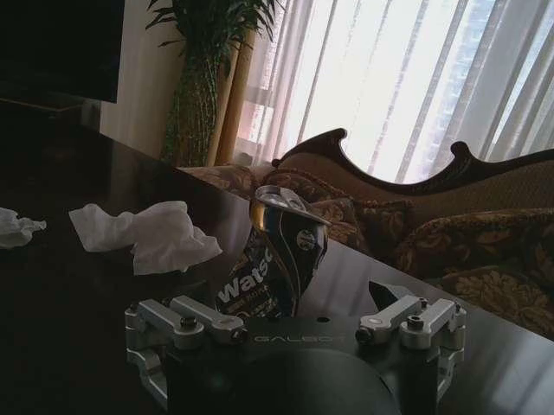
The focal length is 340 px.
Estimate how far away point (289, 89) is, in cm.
241.0
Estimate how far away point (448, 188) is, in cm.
140.8
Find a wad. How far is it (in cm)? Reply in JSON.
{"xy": [148, 236], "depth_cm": 27.1}
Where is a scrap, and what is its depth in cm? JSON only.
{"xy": [17, 228], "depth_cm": 25.6}
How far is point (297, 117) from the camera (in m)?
2.404
